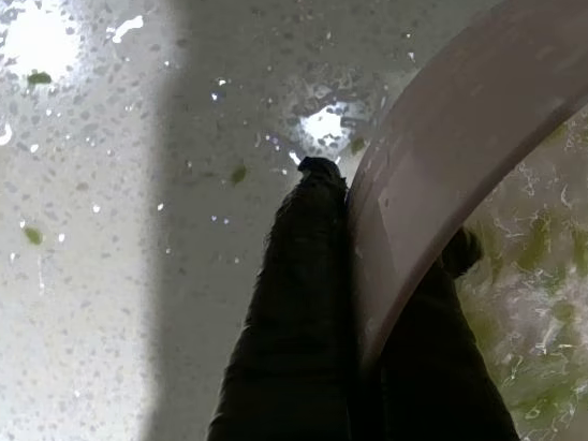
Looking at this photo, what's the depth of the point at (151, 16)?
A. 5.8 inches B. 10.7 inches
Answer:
B
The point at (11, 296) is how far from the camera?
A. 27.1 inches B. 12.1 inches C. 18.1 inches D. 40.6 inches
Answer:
B
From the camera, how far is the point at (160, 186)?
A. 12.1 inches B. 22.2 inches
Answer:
A
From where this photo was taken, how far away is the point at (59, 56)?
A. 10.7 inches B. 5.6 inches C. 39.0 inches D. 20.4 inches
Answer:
A
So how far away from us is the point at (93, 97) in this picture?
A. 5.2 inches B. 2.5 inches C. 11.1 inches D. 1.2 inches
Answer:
C
